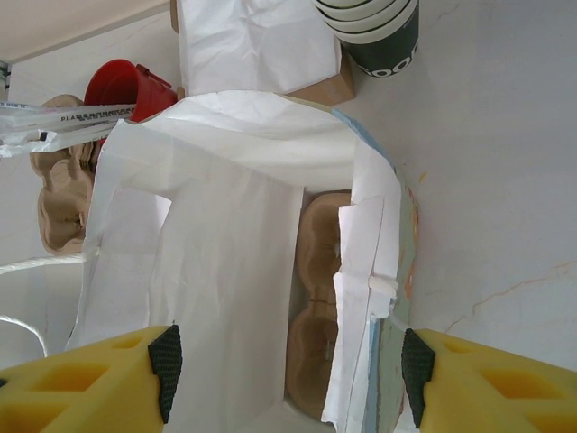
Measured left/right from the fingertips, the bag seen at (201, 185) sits 6 centimetres left.
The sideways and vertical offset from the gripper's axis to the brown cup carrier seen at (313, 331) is 2 centimetres right and 19 centimetres down.
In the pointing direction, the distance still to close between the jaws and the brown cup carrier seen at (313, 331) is 19 centimetres.
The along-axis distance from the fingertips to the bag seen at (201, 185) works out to 15 centimetres.
